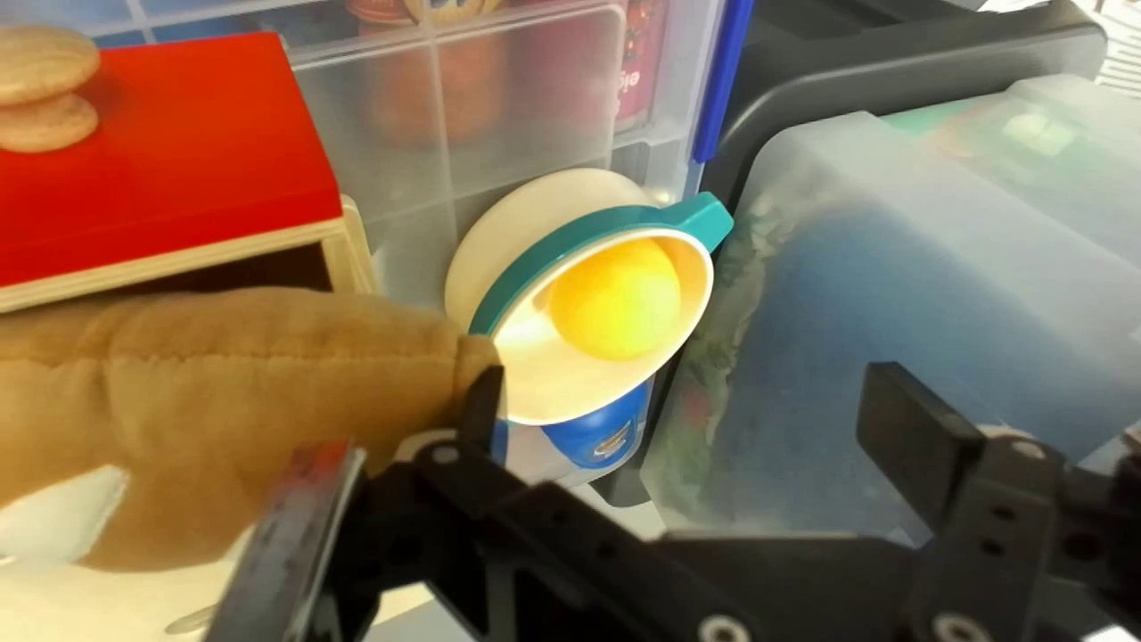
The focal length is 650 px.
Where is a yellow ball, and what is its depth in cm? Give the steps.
Location: (614, 299)
Opposite edges: (560, 335), (678, 276)
Size in the image = √((678 − 560)² + (335 − 276)²) = 132 px
Physical size ≈ 6.7 cm
Depth = focal length × physical size / size in the image = 650 × 6.7 / 132 = 33.0 cm
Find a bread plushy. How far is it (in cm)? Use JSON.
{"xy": [223, 383], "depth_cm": 13.0}
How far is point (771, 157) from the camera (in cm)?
43.0
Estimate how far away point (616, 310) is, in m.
0.32
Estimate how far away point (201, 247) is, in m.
0.14
